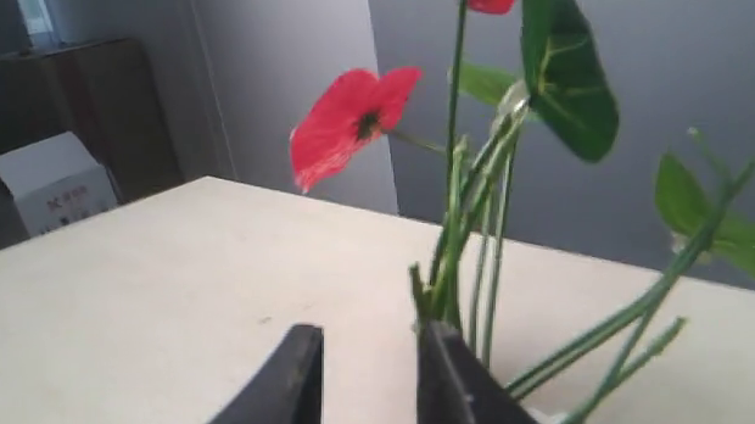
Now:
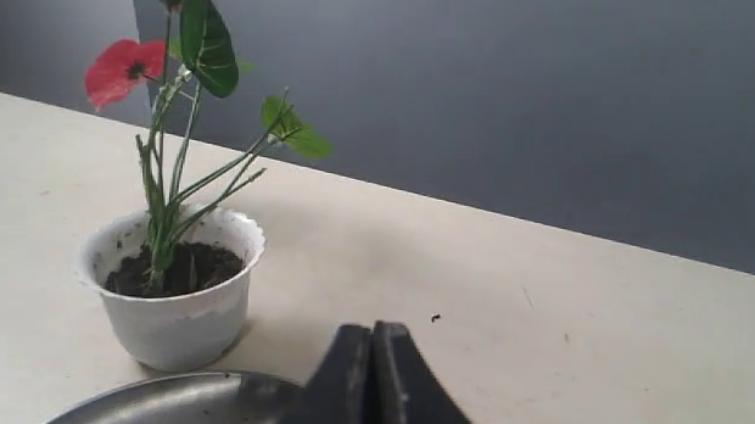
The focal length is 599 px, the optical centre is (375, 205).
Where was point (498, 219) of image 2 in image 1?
out of view
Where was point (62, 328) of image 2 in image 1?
out of view
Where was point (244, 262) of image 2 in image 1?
out of view
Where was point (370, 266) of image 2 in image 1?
out of view
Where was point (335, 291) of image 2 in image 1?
out of view
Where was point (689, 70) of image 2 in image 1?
out of view
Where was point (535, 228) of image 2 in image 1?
out of view
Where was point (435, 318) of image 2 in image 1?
out of view
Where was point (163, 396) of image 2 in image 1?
out of view
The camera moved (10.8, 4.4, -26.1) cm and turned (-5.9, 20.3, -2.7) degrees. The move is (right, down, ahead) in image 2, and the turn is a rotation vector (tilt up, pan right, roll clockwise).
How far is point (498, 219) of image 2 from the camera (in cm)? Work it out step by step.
Match in image 1: out of view, so can't triangulate
Estimated depth ~ 65.7 cm
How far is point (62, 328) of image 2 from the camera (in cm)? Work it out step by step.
Match in image 1: out of view, so can't triangulate
Estimated depth ~ 47.0 cm
